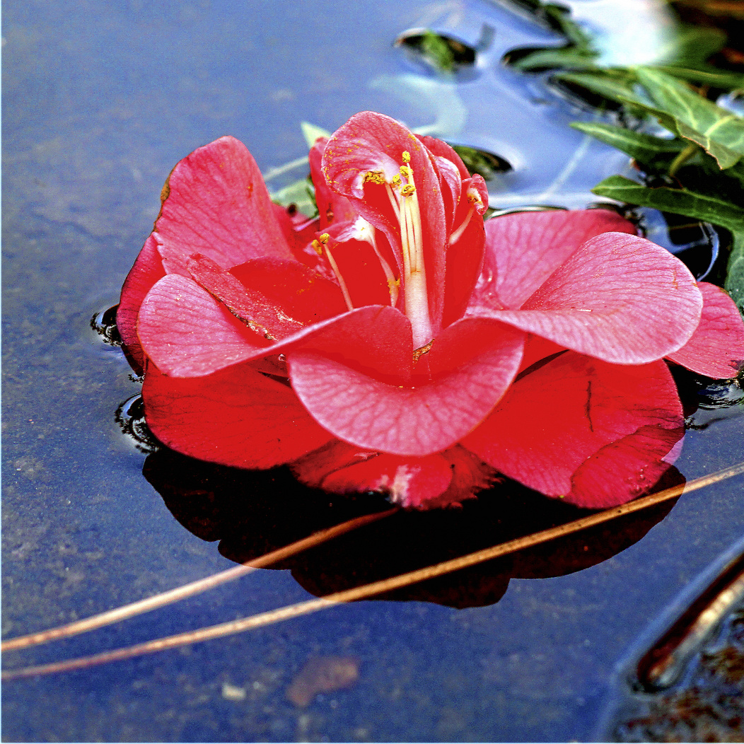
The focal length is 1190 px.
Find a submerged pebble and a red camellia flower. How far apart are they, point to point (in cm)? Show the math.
Submerged pebble: pixel (322, 677), depth ≈ 17.2 cm
Red camellia flower: pixel (411, 329), depth ≈ 18.3 cm
Difference in the image plane ≈ 5.2 cm
Depth difference = 18.3 − 17.2 = 1.1 cm
Distance = √(difference in the image plane² + depth difference²) = √(5.2² + 1.1²) = 5.3 cm
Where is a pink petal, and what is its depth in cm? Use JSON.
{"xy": [228, 340], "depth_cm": 18.1}
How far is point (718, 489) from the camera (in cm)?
19.7
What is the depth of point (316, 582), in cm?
18.3
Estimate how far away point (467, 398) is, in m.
0.17
